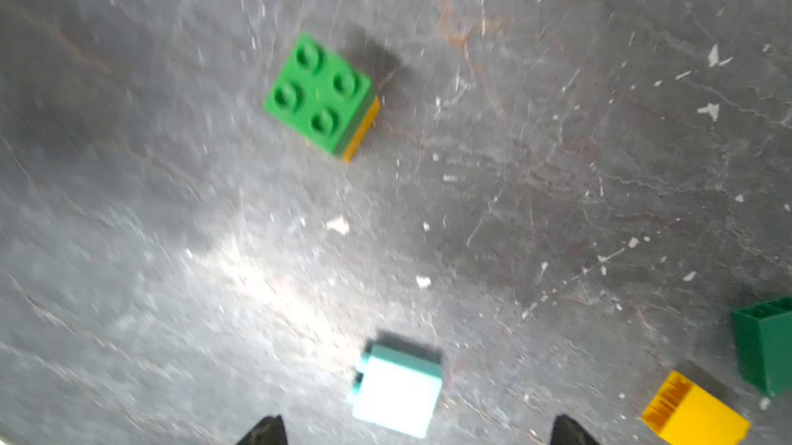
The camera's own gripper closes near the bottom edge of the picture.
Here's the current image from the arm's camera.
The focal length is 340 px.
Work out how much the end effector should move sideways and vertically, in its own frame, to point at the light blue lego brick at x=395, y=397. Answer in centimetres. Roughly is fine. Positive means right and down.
-2, 6

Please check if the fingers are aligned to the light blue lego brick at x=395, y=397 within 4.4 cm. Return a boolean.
False

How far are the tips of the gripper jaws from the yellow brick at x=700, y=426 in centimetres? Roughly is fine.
17

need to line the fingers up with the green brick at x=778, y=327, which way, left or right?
right

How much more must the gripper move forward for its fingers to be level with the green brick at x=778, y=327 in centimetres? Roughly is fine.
7

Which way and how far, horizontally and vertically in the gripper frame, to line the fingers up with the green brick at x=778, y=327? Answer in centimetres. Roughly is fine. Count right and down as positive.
18, 3

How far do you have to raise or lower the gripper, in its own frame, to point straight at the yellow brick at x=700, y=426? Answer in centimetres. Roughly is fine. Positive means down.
7

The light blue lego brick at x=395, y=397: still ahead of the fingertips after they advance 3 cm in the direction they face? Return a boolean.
True

